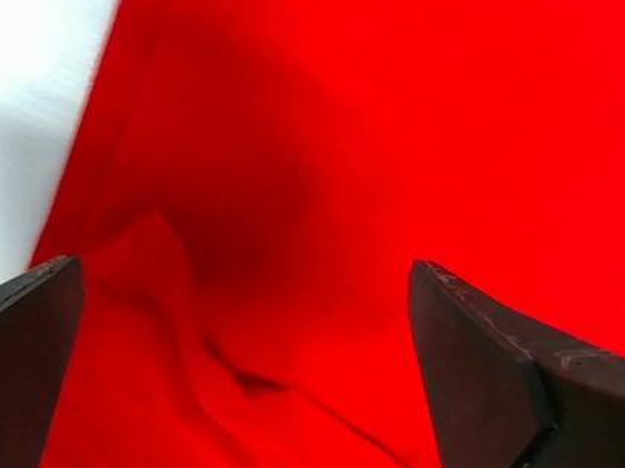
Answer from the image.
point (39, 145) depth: 19 cm
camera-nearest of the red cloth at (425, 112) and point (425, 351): Point (425, 351)
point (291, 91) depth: 19 cm
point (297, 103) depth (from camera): 20 cm
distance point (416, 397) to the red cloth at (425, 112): 12 cm
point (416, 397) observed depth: 26 cm
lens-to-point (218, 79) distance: 19 cm
